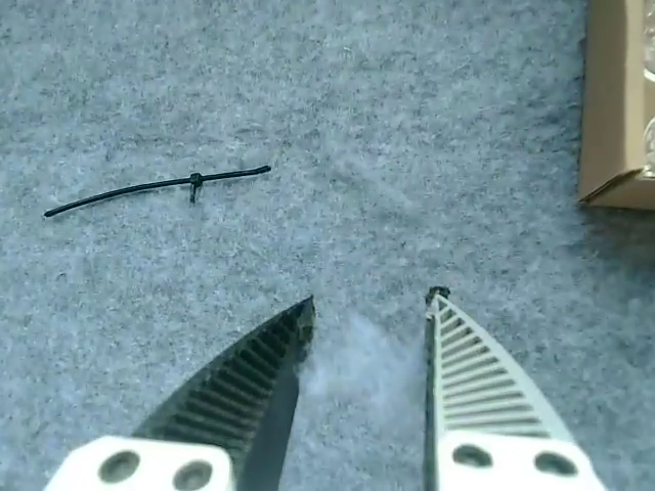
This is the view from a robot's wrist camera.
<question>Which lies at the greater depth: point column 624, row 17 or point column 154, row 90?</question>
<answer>point column 154, row 90</answer>
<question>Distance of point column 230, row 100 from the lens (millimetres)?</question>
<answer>209</answer>
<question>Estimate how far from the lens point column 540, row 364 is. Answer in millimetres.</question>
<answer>172</answer>
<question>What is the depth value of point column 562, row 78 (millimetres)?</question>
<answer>185</answer>
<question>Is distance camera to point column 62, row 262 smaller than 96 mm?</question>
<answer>no</answer>
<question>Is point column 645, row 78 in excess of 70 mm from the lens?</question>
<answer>yes</answer>
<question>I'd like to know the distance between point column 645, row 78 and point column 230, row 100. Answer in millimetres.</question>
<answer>157</answer>
